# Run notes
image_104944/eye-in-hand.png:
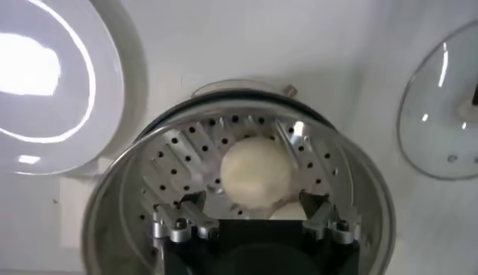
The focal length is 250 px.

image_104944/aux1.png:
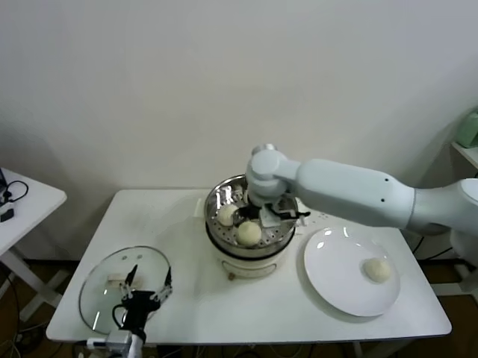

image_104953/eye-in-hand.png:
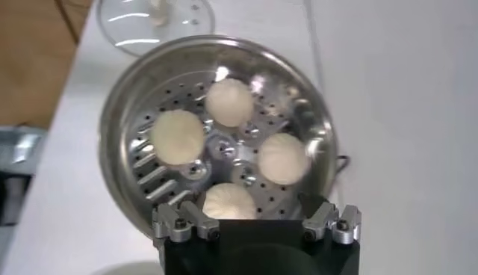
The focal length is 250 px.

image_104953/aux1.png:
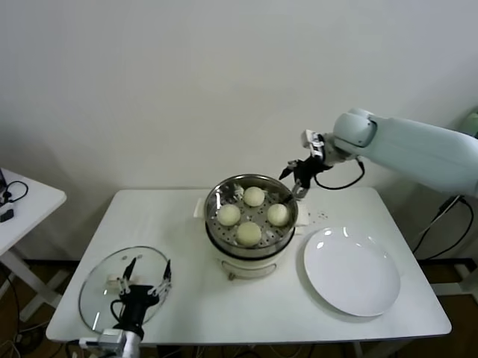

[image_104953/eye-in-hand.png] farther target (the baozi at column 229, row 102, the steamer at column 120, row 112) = The baozi.
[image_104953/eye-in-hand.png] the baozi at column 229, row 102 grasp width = 0.075 m.
